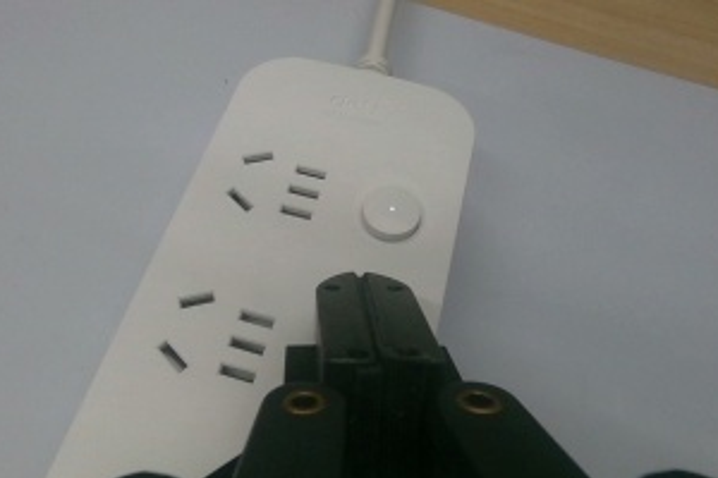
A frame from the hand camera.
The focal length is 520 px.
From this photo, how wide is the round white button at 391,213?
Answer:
1.5 cm
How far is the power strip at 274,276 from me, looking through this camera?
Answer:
11.7 cm
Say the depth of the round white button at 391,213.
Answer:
12.5 cm
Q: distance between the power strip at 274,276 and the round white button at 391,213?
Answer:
3.2 cm
